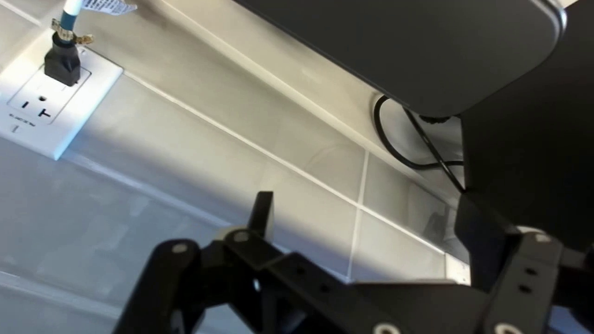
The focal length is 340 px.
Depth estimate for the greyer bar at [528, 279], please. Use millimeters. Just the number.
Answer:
88
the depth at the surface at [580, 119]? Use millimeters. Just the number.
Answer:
327
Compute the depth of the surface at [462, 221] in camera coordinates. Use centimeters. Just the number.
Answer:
15.4
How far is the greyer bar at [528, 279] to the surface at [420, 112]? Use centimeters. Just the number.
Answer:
22.0
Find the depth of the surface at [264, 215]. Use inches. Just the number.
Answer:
5.2
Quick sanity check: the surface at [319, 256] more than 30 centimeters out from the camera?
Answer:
yes
